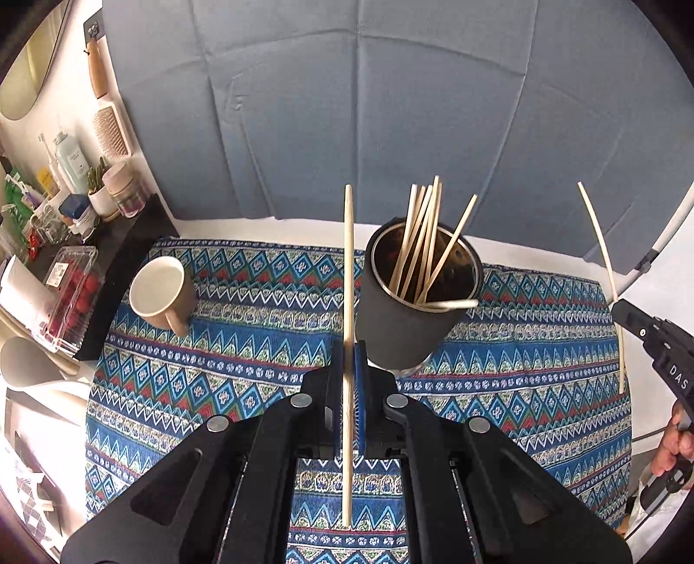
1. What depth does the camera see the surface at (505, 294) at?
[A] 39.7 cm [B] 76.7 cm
[A]
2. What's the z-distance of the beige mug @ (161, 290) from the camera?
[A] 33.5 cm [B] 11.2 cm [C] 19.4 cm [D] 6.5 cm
[A]
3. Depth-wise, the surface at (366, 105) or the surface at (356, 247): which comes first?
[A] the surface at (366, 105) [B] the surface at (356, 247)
[A]
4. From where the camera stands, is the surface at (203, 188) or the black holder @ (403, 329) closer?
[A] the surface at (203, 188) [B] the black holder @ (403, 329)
[B]
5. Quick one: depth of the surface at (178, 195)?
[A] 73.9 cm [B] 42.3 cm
[B]
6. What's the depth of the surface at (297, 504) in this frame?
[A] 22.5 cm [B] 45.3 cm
[A]
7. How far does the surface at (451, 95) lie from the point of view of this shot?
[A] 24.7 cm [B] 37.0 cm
[A]
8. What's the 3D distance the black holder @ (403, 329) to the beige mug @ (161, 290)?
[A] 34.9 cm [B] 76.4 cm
[A]
